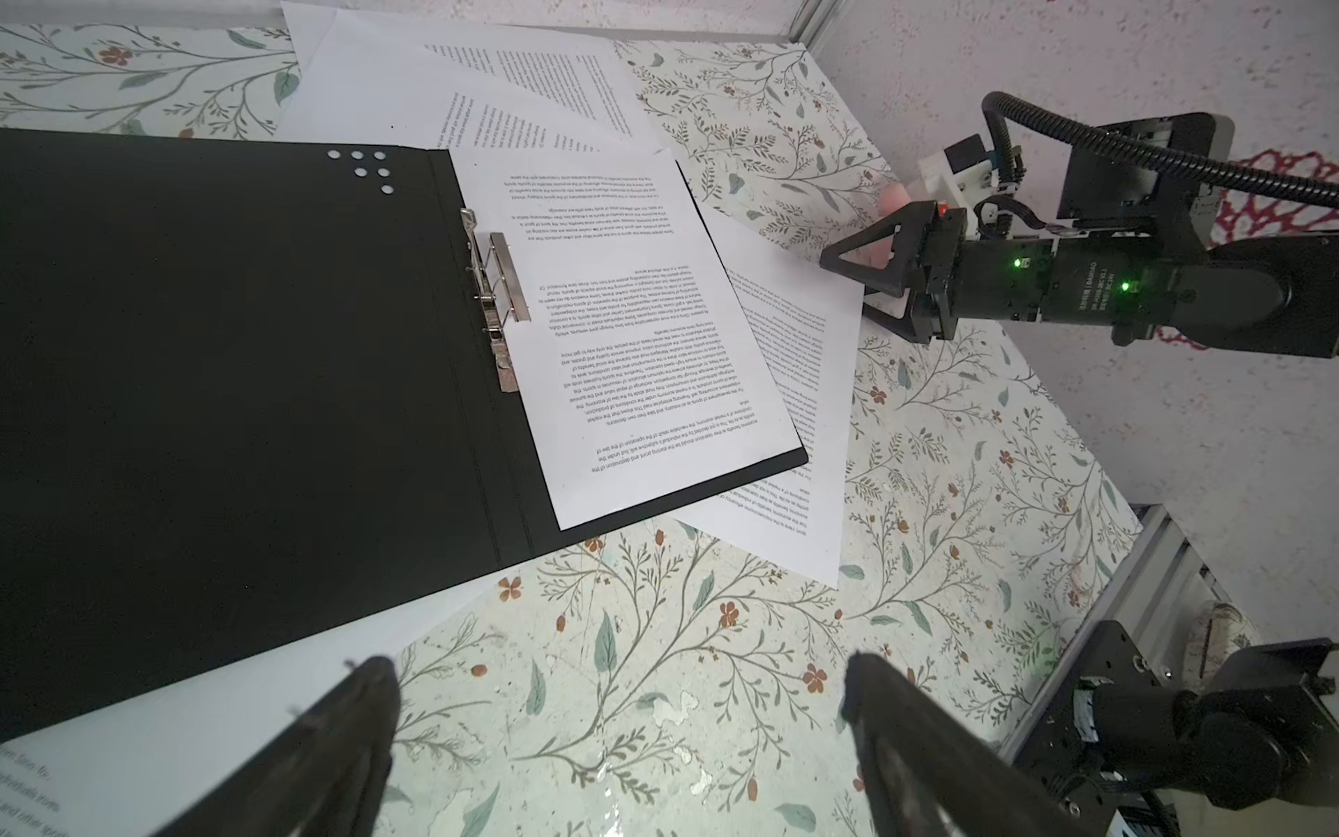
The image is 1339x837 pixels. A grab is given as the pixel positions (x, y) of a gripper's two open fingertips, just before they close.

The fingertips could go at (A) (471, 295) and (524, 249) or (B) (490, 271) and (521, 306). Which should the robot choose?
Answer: A

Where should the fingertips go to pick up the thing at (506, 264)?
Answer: [[482, 291], [527, 285]]

